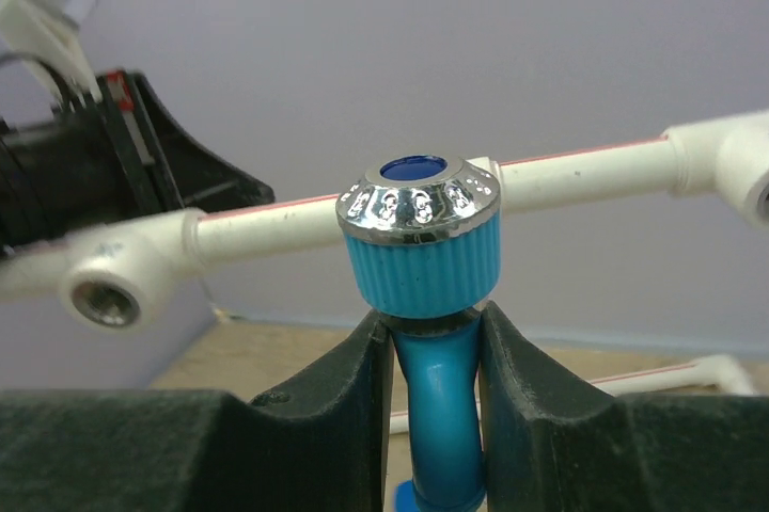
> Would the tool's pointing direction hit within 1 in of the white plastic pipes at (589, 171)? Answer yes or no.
no
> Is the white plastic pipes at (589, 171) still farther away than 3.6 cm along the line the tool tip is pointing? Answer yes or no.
yes
